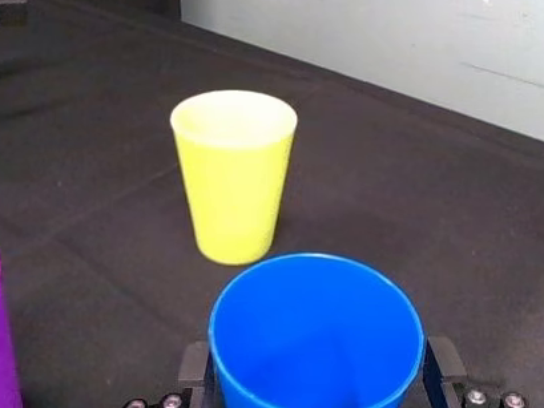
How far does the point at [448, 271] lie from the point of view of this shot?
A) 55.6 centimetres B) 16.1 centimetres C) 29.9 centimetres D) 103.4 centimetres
C)

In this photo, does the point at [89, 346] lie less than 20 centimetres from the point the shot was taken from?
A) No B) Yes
A)

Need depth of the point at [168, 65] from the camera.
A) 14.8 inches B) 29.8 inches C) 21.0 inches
C)

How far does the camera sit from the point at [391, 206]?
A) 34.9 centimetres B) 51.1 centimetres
A)

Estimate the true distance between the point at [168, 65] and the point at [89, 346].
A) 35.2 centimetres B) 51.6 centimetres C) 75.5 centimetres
A)

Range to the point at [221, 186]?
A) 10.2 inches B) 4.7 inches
A)

